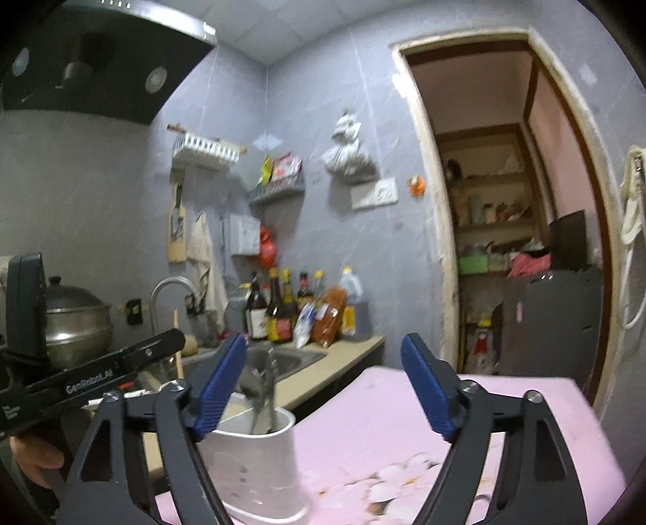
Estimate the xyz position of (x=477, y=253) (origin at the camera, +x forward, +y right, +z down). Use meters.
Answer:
(1.658, 1.224, -0.128)

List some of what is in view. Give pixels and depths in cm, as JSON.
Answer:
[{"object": "table", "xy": [383, 424], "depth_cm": 31.9}]

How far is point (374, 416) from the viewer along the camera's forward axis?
1.134 ft

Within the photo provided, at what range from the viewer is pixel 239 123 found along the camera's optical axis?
1.02m

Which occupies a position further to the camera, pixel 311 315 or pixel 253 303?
pixel 253 303

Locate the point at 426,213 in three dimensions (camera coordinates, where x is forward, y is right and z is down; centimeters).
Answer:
(75.6, 35.3, -18.7)

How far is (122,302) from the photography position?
58.8 cm

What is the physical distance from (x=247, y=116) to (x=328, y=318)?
1.06 m

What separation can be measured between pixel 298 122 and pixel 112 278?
101.9 centimetres

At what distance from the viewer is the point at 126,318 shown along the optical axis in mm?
591

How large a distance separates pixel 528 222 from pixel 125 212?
244.9 cm

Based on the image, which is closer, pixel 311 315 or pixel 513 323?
pixel 311 315

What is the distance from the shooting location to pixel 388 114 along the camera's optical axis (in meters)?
0.80

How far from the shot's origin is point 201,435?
0.07 meters

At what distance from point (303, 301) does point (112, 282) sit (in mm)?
698

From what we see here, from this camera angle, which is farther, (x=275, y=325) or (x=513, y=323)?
(x=513, y=323)

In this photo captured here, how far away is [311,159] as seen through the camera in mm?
996

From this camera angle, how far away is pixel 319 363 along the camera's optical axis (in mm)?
630
